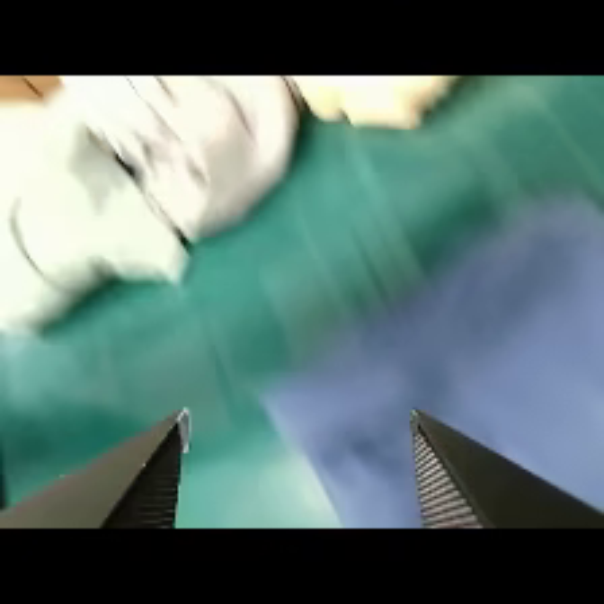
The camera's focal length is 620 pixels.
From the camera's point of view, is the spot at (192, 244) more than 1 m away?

no

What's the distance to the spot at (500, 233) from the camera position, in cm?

I'd estimate 32.3 cm.

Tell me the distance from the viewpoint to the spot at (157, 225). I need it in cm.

That's 44.4 cm.

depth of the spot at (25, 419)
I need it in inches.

19.3 in.

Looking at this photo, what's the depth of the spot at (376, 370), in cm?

About 33.4 cm.

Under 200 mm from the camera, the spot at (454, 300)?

no

